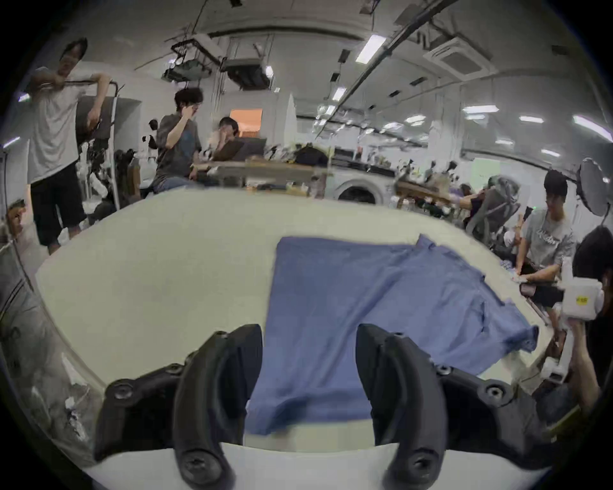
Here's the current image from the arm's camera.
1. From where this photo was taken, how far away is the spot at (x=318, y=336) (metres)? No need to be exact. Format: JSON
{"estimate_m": 0.24}
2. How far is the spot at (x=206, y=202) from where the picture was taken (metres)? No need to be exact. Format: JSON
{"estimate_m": 0.74}
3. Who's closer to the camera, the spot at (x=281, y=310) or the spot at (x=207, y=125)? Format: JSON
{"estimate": "spot at (x=281, y=310)"}
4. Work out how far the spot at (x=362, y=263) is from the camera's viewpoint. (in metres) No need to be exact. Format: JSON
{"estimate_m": 0.41}
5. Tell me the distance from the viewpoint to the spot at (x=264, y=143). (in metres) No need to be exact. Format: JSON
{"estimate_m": 1.41}
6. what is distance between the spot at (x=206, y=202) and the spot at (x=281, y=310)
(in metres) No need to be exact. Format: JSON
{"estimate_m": 0.70}
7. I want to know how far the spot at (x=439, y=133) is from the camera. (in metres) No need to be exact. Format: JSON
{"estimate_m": 4.42}
